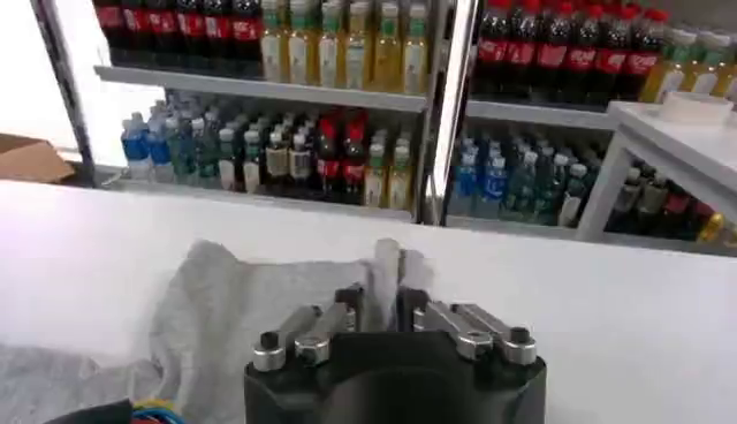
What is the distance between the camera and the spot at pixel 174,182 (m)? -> Estimated at 1.030 meters.
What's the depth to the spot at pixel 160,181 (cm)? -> It's 102.7 centimeters away.
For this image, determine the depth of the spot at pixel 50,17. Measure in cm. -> Estimated at 92.5 centimeters.
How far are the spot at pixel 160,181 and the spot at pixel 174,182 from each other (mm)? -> approx 37 millimeters
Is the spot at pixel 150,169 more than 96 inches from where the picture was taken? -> Nope.
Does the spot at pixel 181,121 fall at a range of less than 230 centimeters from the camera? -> Yep.
